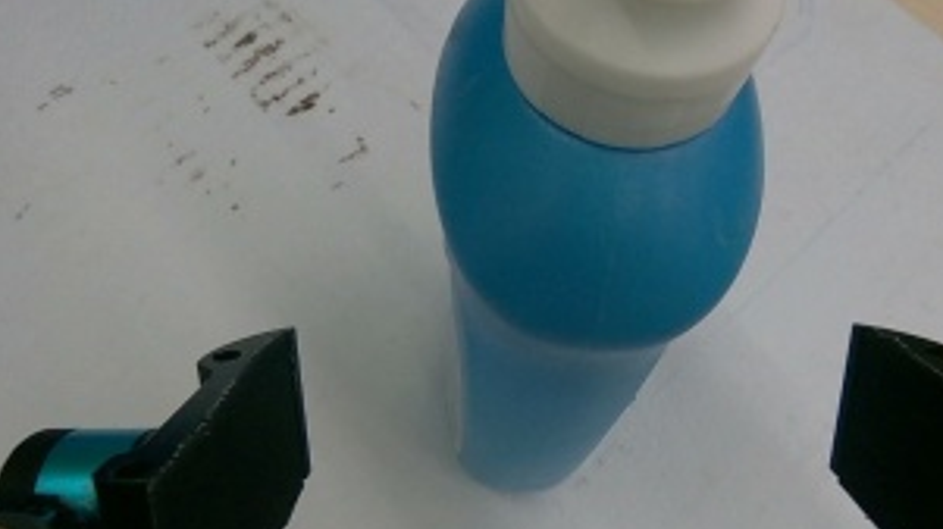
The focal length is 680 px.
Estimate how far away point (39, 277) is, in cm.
25.5
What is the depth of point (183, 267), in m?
0.261
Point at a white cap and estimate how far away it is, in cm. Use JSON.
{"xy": [637, 26], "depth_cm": 7.0}
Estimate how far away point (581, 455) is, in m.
0.200
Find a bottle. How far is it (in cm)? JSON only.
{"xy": [596, 123], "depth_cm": 8.3}
